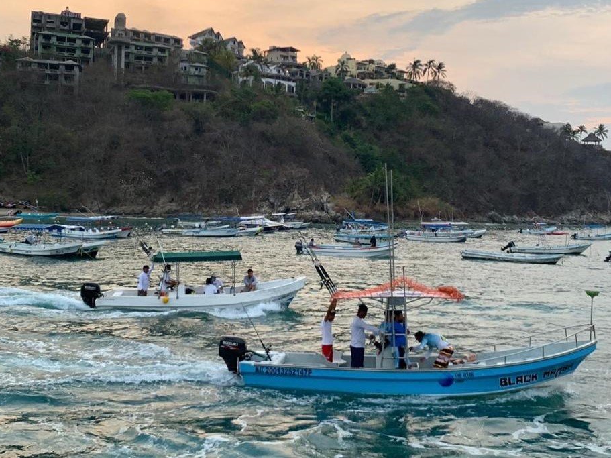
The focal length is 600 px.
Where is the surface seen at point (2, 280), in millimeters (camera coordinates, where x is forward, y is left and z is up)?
(35803, 18175, -3099)

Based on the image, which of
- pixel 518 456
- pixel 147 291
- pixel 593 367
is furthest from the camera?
pixel 147 291

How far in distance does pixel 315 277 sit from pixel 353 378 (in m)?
25.7

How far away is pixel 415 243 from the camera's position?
246ft

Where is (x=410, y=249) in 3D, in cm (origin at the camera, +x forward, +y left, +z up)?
(6626, -1147, -229)

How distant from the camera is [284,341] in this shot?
2347 centimetres

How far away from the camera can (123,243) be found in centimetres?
6096

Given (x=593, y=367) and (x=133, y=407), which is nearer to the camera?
(x=133, y=407)

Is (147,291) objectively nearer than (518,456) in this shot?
No

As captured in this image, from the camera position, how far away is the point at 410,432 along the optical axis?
1497 cm

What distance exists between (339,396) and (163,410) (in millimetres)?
4811

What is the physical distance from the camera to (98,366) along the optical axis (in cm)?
1891

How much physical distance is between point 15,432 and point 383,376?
30.7ft

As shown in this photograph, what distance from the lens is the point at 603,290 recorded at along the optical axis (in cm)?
4042

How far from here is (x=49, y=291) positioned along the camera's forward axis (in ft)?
106

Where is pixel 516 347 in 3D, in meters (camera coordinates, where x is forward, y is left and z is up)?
(19.64, -6.85, -3.85)

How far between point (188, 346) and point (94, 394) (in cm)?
560

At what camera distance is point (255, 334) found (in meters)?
24.2

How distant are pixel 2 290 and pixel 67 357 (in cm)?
1323

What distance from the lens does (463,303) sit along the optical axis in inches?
1312

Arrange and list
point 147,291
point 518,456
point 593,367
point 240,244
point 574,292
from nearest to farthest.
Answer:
point 518,456, point 593,367, point 147,291, point 574,292, point 240,244

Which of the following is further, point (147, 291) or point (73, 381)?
point (147, 291)

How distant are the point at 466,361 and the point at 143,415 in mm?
9156
